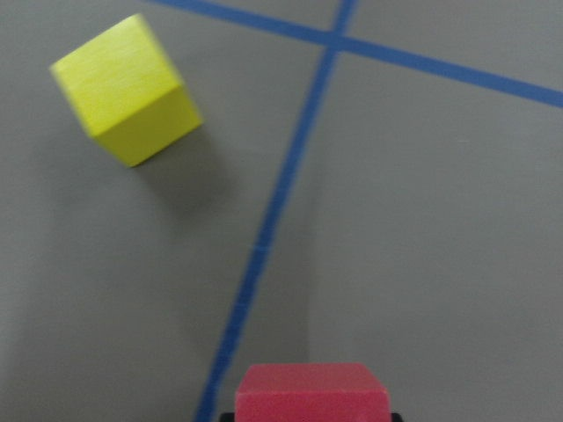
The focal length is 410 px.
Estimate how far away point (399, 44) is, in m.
0.26
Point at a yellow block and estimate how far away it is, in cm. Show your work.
Location: (121, 85)
Edge pixels: (81, 122), (173, 65)
Size in the image = √((173 − 81)² + (122 − 65)²) = 108 px
Actual size ≈ 5.5 cm
Distance from the camera = focal length × actual size / size in the image = 410 × 5.5 / 108 = 20.9 cm
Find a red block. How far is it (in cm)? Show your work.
Location: (280, 391)
Edge pixels: (237, 392), (387, 392)
Size in the image = 387 − 237 = 150 px
Actual size ≈ 5.1 cm
Distance from the camera = focal length × actual size / size in the image = 410 × 5.1 / 150 = 13.9 cm
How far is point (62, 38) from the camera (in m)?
0.27
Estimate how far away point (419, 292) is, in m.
0.23
